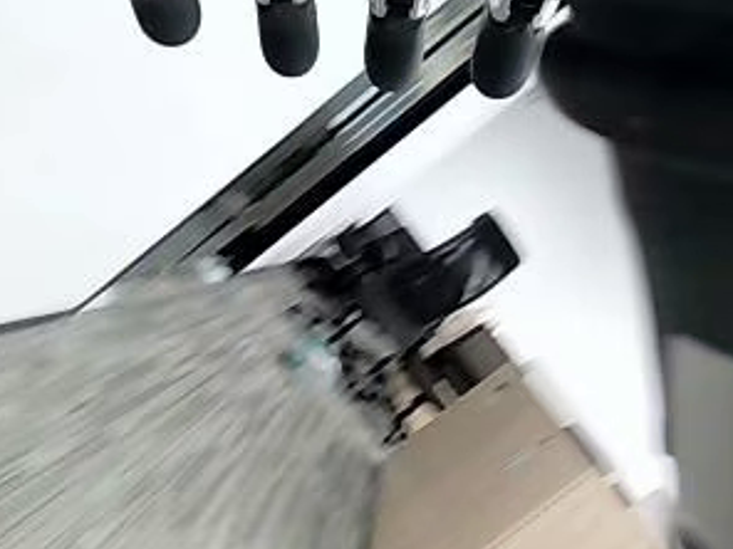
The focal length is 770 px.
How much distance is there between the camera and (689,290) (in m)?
0.142

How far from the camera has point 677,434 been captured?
0.633 ft

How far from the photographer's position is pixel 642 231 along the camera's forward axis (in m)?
0.139

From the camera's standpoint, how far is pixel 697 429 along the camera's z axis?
0.600 ft

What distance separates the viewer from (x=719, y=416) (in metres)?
0.174

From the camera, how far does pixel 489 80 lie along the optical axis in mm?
159

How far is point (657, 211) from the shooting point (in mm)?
129
